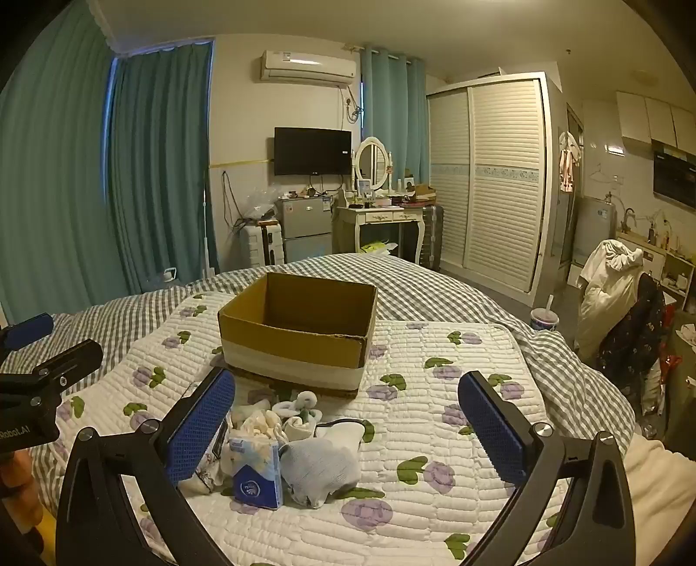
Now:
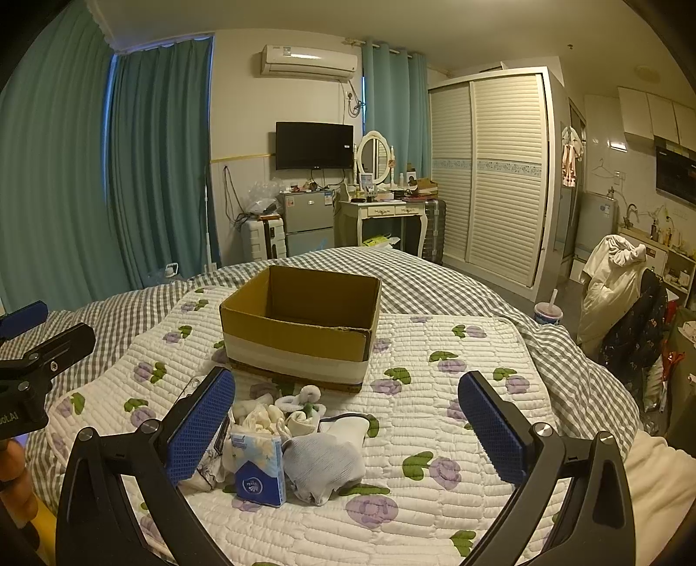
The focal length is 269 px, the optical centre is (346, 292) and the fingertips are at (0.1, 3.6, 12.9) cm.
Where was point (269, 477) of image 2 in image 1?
[266, 480]
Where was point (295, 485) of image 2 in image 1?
[291, 488]
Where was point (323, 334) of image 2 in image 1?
[320, 341]
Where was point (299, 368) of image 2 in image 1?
[296, 375]
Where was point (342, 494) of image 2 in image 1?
[338, 497]
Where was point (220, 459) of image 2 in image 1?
[219, 462]
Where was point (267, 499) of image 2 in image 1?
[265, 502]
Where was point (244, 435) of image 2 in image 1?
[242, 439]
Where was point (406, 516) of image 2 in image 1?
[401, 519]
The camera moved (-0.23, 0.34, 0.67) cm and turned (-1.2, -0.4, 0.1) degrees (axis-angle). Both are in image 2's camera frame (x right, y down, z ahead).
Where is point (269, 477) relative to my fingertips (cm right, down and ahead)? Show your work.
In image 1: (266, 480)
Lens distortion: too large to triangulate
Estimated depth: about 19.8 cm
Right of the camera: about -7.2 cm
Down from the camera: about 17.1 cm
From the fingertips = (right, down, depth) - fingertips = (-7.2, 17.1, 19.8) - (0.1, 3.6, 12.9) = (-7.3, 13.5, 6.9) cm
Between the fingers? no
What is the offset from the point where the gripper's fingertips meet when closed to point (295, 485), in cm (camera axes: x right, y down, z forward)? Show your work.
In image 1: (291, 488)
Lens distortion: too large to triangulate
Estimated depth: about 21.0 cm
Right of the camera: about -5.1 cm
Down from the camera: about 18.9 cm
From the fingertips = (right, down, depth) - fingertips = (-5.1, 18.9, 21.0) - (0.1, 3.6, 12.9) = (-5.2, 15.3, 8.1) cm
Between the fingers? no
